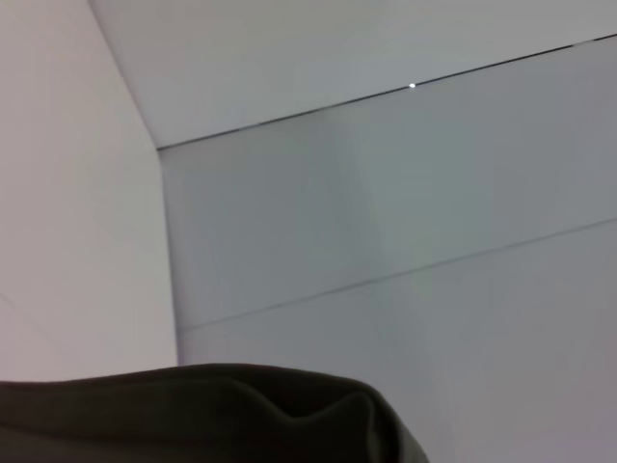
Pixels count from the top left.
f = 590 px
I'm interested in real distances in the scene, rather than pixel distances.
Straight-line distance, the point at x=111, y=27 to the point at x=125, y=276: 425 millimetres.
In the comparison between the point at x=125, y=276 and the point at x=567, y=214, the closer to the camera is the point at x=125, y=276.
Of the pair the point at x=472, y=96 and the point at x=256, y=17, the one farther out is the point at x=472, y=96.
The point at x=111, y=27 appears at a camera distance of 919 millimetres.
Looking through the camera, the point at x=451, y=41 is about 1119 millimetres away.
